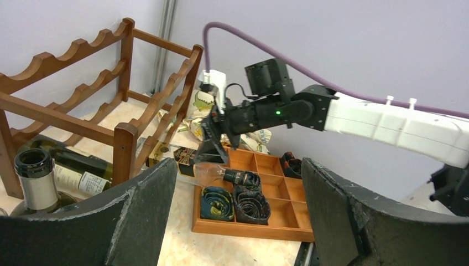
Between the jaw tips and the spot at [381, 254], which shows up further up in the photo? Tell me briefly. The jaw tips are further up in the photo.
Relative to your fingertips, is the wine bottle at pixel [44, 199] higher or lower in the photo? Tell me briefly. The wine bottle at pixel [44, 199] is lower in the photo.
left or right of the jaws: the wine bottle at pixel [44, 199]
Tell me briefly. From what I can see, left.
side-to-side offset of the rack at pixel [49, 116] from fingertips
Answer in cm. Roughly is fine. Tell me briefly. 27cm to the left, approximately.
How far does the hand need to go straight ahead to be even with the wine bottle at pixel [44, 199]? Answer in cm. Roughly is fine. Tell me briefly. The wine bottle at pixel [44, 199]: 3cm.
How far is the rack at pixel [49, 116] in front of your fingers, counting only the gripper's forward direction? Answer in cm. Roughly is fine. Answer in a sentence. That'd be 16cm.
